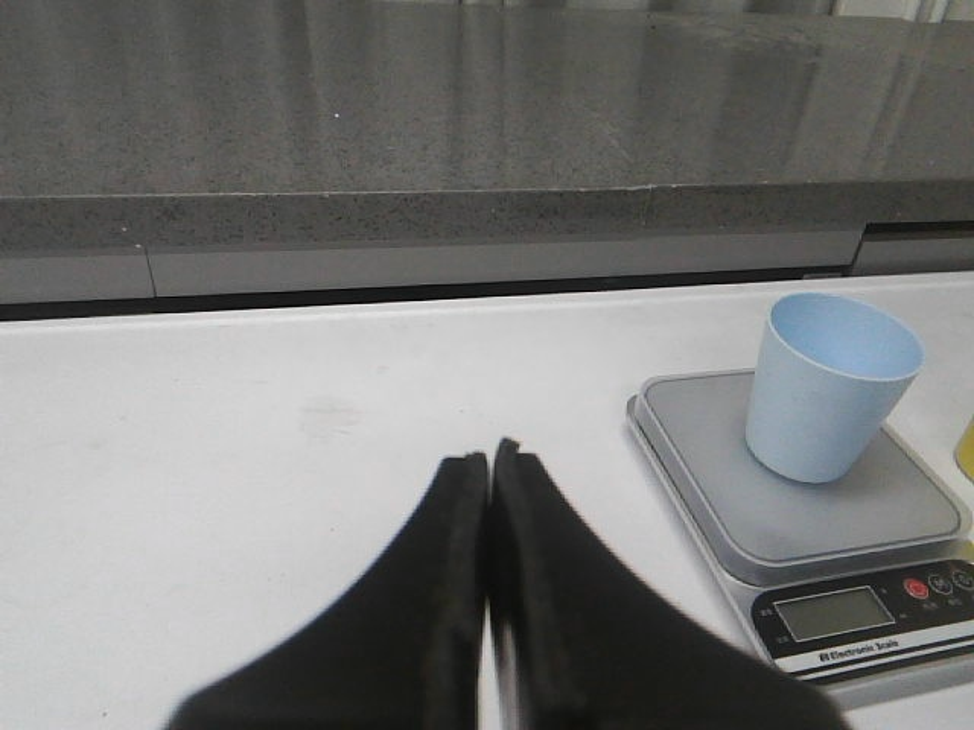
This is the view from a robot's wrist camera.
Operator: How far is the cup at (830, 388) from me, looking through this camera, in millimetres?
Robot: The camera is 360 mm from the cup at (830, 388).
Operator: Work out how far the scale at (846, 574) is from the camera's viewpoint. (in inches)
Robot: I'd estimate 15.0 in.
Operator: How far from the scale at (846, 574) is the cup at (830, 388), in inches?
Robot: Close to 3.9 in.
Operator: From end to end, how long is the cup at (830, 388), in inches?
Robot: 4.0 in or so.
